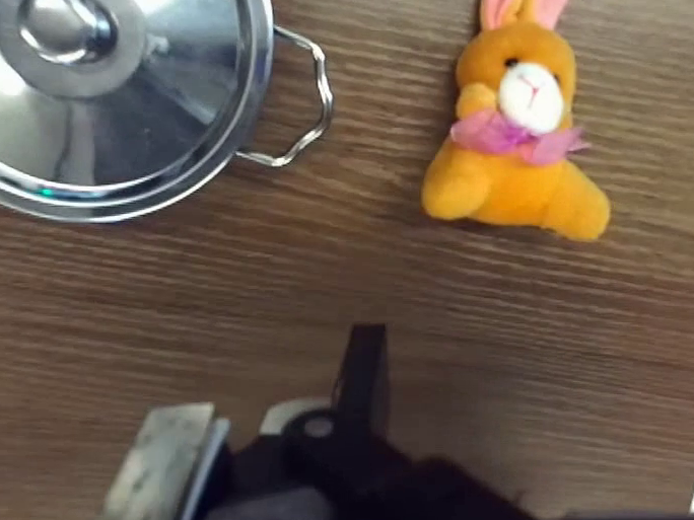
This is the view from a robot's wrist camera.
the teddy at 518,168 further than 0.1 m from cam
yes
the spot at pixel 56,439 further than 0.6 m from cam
no
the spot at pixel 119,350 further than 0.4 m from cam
no
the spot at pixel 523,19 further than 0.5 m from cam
no
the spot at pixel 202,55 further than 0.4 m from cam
no
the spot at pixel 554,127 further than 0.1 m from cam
yes
